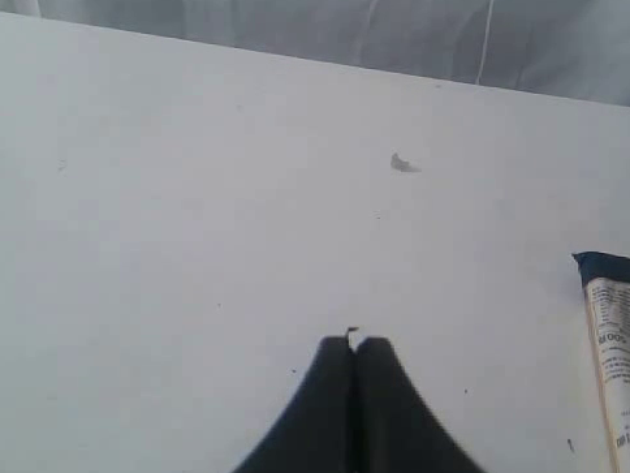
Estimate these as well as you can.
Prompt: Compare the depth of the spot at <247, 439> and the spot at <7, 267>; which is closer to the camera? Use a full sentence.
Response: In the depth comparison of the spot at <247, 439> and the spot at <7, 267>, the closer one is the spot at <247, 439>.

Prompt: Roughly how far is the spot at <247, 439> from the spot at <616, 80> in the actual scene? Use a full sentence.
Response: The real-world distance between the spot at <247, 439> and the spot at <616, 80> is approximately 65.9 centimetres.

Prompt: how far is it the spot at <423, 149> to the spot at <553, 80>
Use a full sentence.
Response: Taking depth into account, the spot at <423, 149> and the spot at <553, 80> are 31.0 centimetres apart.

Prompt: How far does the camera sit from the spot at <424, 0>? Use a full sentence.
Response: The spot at <424, 0> appears at a camera distance of 74.4 centimetres.

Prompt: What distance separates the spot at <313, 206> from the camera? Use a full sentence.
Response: The z-distance from the camera to the spot at <313, 206> is 46.8 centimetres.

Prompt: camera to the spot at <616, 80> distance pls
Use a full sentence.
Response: The range from the camera to the spot at <616, 80> is 75.2 centimetres.

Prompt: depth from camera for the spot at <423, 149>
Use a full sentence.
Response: The z-distance from the camera to the spot at <423, 149> is 55.8 centimetres.

